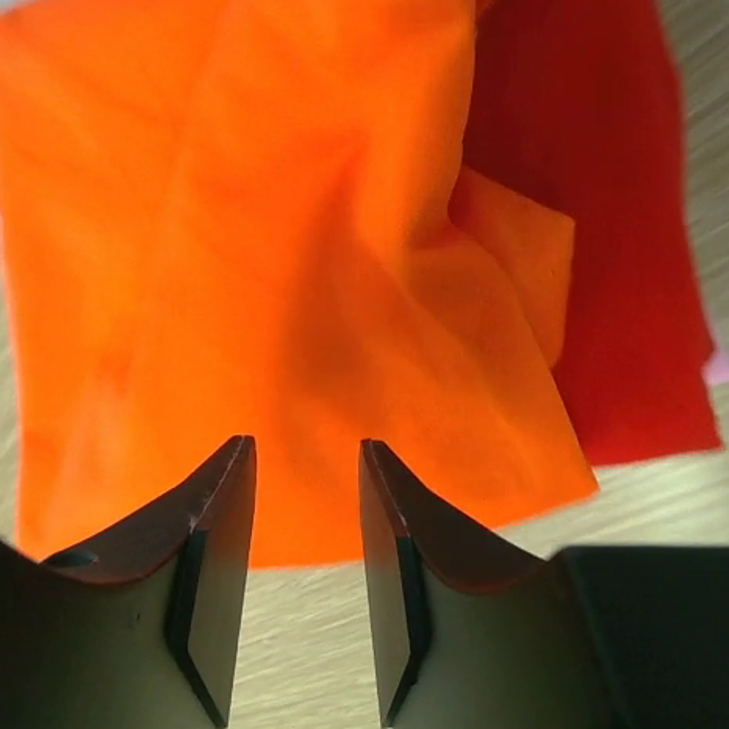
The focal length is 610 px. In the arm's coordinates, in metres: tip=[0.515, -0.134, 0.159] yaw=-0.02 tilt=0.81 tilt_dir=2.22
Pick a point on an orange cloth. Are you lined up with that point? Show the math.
Orange cloth: pixel (224, 175)
Going straight down, the gripper lands at: (368, 412)
Offset right in the image ≈ -0.045 m
Offset up in the image ≈ 0.065 m
Image right, in the arm's axes = (cos(yaw), sin(yaw)) = (cos(-0.02), sin(-0.02)) = (1.000, -0.020)
Image up, in the arm's axes = (-sin(yaw), cos(yaw)) = (0.020, 1.000)
Move = offset right × image right + offset up × image up = -0.045 × (1.000, -0.020) + 0.065 × (0.020, 1.000) = (-0.044, 0.066) m
Target = tip + move = (0.515, -0.134) + (-0.044, 0.066) = (0.471, -0.068) m
Distance to move = √((-0.044)² + 0.066²) = 0.079 m
Lined up (within 0.02 m)? 0.079 ≥ 0.02, so no
